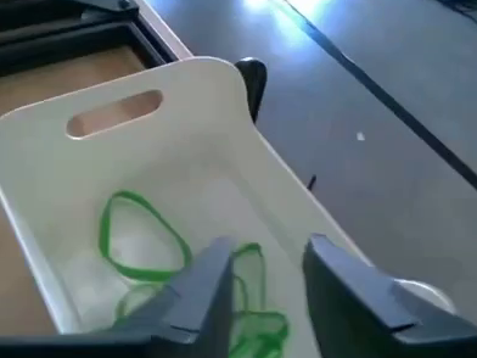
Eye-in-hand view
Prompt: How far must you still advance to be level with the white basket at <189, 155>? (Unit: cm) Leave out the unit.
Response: 16.2

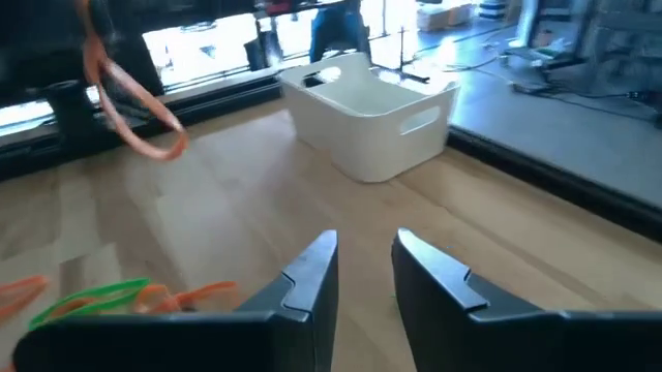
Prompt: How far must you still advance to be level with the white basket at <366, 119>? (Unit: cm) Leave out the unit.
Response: 20.9

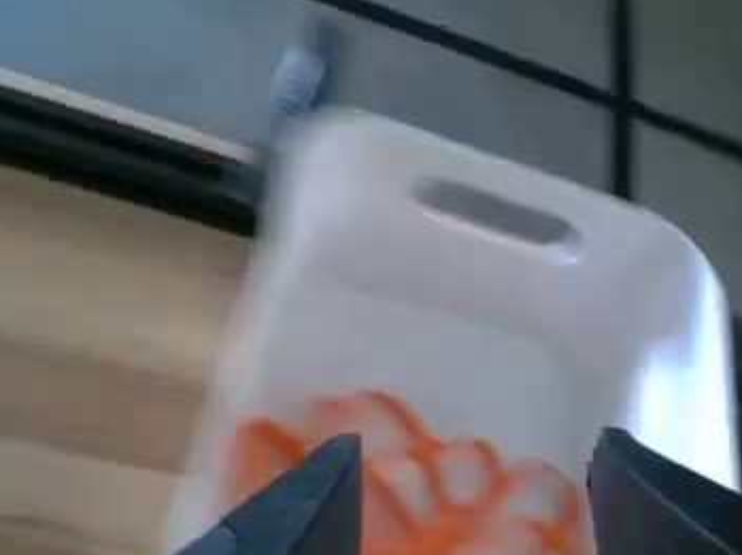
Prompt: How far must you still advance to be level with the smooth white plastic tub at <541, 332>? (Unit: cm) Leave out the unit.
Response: 15.6

